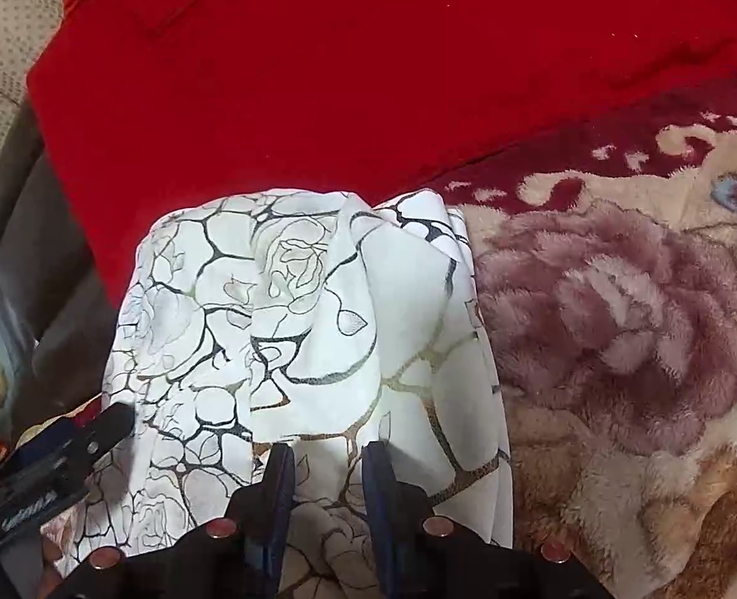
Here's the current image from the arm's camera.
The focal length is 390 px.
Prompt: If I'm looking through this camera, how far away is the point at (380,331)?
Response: Around 5.0 inches.

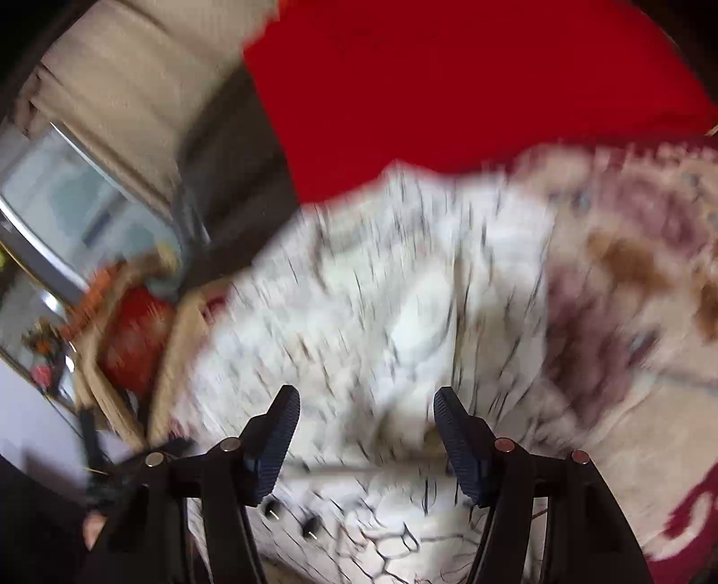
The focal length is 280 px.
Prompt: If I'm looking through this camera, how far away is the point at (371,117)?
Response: Around 11.7 inches.

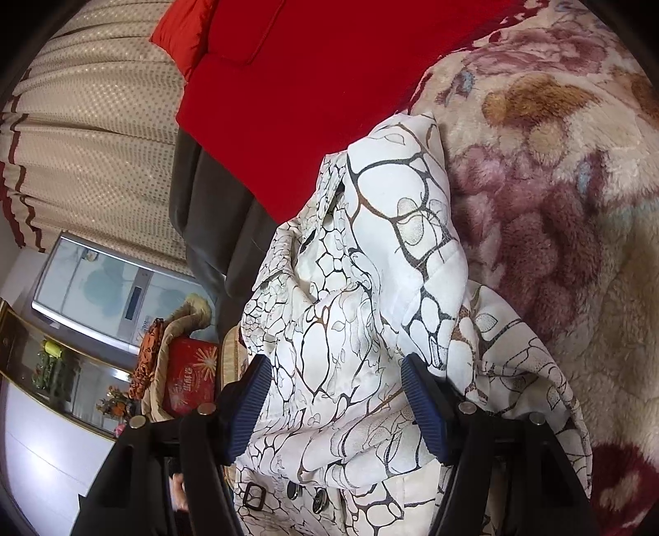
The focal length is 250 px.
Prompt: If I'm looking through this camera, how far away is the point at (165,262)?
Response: Around 40.5 inches.

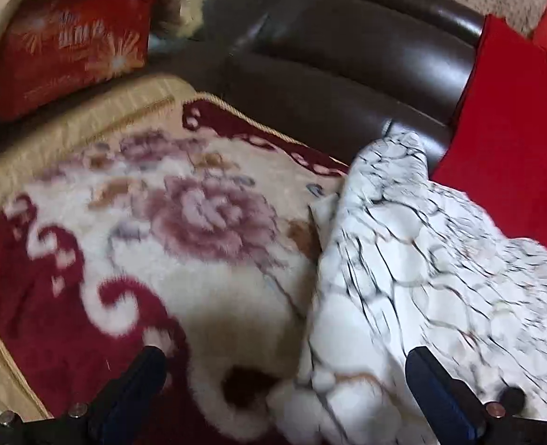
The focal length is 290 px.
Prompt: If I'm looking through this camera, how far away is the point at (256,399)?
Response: Around 5.4 inches.

